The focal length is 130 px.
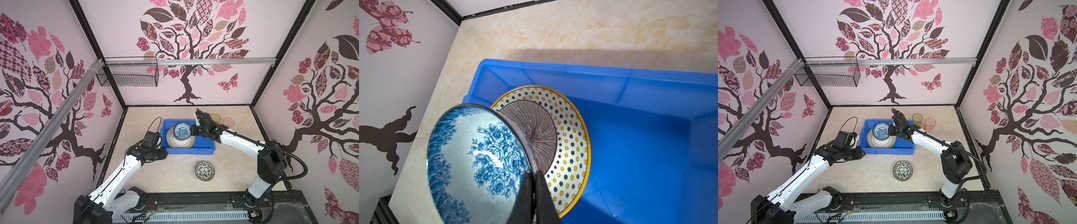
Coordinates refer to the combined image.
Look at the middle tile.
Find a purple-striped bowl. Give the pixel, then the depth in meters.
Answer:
(539, 135), 0.213 meters

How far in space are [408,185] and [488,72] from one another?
0.458 metres

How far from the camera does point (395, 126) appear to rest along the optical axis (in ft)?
1.533

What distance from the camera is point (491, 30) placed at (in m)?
0.439

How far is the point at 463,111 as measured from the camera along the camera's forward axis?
11.8 centimetres

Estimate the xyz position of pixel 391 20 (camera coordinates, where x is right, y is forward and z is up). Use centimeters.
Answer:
(-47.3, 41.8, 26.8)

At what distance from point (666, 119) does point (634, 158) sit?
7.3 centimetres

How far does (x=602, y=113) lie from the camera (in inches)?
8.85

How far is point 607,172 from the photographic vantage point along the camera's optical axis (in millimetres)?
201

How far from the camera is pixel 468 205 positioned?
0.130 meters

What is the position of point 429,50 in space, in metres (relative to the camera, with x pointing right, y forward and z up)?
(-0.425, 0.516, 0.216)

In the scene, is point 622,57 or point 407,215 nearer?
point 622,57

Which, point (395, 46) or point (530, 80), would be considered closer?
point (530, 80)

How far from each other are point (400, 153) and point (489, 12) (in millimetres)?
620

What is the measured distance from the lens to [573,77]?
0.178 metres

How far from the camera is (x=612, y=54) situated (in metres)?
0.249

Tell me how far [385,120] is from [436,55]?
287 mm

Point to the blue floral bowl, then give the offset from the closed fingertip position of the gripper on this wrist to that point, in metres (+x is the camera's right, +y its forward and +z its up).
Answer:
(475, 161), offset (-0.064, 0.048, -0.008)

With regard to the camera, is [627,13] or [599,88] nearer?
[599,88]
